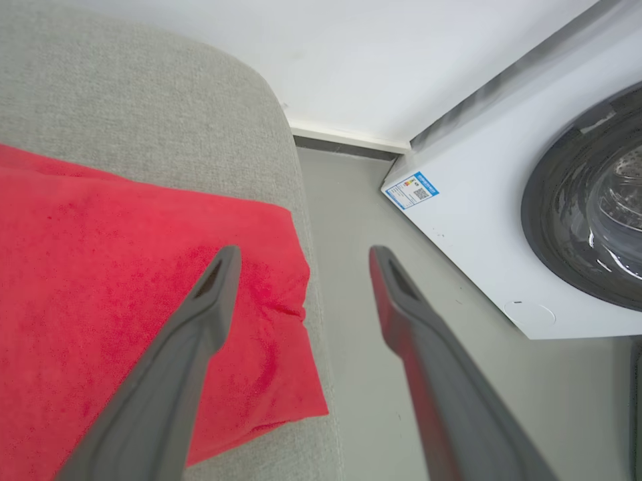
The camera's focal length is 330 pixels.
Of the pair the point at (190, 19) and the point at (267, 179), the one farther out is the point at (190, 19).
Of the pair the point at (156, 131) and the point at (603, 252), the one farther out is the point at (603, 252).
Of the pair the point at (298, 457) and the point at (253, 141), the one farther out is the point at (253, 141).
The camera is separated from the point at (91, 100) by 20.6 cm.
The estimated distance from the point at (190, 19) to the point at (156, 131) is 26.7 cm.
